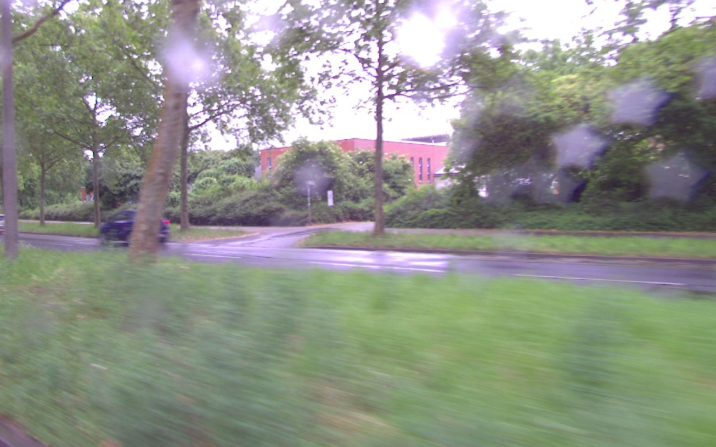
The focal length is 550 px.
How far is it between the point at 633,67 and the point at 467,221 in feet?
32.6

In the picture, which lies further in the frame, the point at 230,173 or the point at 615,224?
the point at 230,173

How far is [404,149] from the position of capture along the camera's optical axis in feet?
163

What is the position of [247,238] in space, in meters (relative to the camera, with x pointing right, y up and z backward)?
(-5.39, -0.69, -26.26)

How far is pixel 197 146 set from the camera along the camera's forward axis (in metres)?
32.7

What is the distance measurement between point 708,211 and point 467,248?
897 cm

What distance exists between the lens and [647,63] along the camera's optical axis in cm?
1718

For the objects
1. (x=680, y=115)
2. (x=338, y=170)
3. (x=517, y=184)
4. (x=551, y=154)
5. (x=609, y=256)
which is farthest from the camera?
(x=338, y=170)

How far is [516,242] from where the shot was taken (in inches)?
681

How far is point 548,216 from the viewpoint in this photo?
24.2 m

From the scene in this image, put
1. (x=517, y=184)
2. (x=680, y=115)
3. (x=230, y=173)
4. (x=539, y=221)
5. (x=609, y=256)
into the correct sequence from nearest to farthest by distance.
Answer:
(x=609, y=256) < (x=680, y=115) < (x=539, y=221) < (x=517, y=184) < (x=230, y=173)

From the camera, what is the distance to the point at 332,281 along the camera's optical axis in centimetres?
718

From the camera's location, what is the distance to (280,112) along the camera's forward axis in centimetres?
2763

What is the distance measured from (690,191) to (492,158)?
27.4ft

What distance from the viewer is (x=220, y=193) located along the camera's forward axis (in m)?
39.5

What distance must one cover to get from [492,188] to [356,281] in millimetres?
26739

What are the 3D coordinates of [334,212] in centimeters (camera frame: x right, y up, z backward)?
(-149, 66, -3347)

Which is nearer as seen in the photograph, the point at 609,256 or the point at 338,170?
the point at 609,256

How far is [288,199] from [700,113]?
71.2 feet

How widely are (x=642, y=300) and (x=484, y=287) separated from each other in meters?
1.58

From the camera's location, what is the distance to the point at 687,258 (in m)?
14.5

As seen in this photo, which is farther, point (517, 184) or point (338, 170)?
point (338, 170)

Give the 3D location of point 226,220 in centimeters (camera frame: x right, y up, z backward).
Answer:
(-870, 22, -3534)
